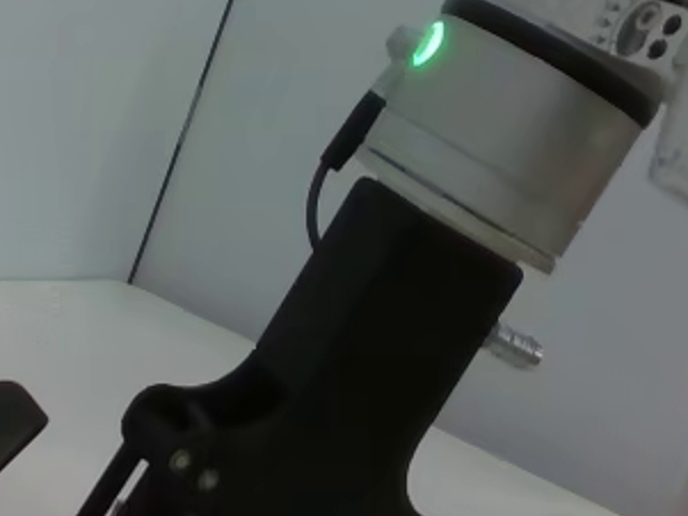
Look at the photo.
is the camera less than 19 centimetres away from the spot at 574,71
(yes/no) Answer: no
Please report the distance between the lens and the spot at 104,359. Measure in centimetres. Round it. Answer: 76 centimetres from the camera.
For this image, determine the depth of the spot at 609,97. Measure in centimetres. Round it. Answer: Roughly 35 centimetres from the viewpoint.
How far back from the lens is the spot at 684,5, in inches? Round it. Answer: About 14 inches.
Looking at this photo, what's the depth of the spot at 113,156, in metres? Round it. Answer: I'd say 0.91 metres.
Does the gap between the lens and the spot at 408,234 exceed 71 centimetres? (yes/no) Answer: no
